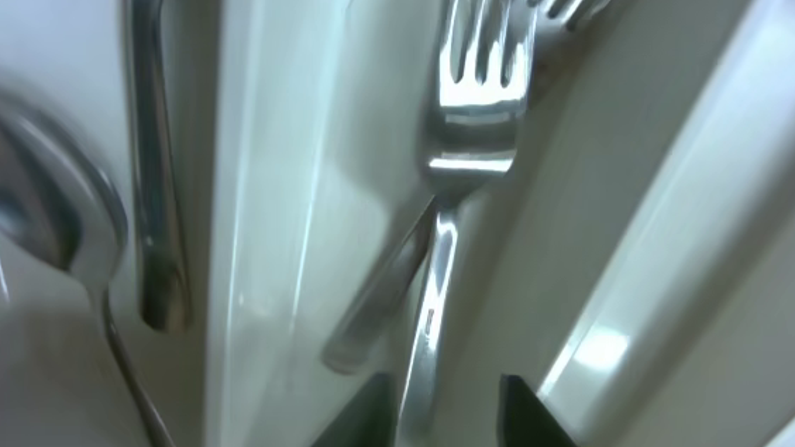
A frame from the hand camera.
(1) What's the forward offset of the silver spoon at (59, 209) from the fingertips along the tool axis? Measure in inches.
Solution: 2.3 in
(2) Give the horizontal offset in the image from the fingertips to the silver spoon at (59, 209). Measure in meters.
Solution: left by 0.121 m
